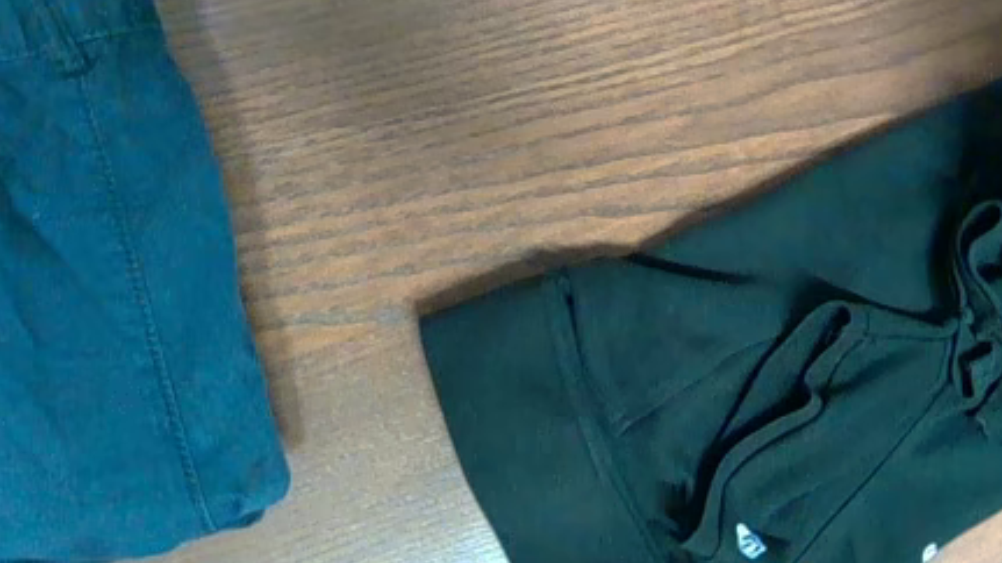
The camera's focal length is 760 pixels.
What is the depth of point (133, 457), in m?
0.272
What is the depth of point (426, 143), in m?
0.375
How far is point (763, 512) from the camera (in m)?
0.375
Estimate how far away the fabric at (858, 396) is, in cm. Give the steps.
Real span ≈ 20.7 cm
Endpoints: (774, 191), (925, 557)
Span in pixels = √((925 − 774)² + (557 − 191)²) = 396 px
Distance = focal length × real span / span in pixels = 760 × 20.7 / 396 = 39.7 cm
